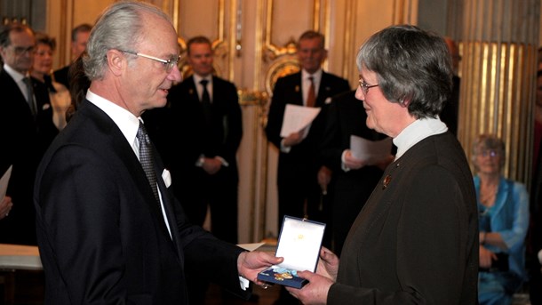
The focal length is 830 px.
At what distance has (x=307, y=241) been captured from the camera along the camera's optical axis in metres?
2.80

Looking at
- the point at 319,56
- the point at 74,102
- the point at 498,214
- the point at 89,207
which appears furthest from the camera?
the point at 319,56

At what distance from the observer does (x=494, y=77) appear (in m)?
6.71

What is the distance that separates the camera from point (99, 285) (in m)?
2.34

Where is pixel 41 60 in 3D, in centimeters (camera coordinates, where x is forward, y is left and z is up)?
(683, 188, 76)

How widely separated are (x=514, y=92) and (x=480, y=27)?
0.59 meters

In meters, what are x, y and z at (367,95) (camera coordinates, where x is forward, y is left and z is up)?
(2.62, -0.30, 0.18)

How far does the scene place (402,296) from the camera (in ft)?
7.68

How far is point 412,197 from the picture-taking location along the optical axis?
2.37 metres

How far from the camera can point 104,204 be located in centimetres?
238

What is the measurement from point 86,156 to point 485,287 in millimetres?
3801

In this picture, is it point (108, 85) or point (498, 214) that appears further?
point (498, 214)

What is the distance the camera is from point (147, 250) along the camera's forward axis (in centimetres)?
251

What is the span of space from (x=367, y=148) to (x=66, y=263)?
337cm

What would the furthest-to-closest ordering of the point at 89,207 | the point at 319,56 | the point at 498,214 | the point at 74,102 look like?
the point at 319,56 → the point at 498,214 → the point at 74,102 → the point at 89,207

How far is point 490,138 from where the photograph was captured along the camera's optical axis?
589 cm

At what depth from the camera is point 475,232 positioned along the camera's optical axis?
8.08 ft

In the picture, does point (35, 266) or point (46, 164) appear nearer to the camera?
point (46, 164)

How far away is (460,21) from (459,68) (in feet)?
1.30

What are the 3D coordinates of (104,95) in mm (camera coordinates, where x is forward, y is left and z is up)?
(2637, 527, 180)

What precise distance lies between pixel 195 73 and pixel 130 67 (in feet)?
15.9

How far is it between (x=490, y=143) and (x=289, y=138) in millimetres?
1853

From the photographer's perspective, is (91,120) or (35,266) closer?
(91,120)
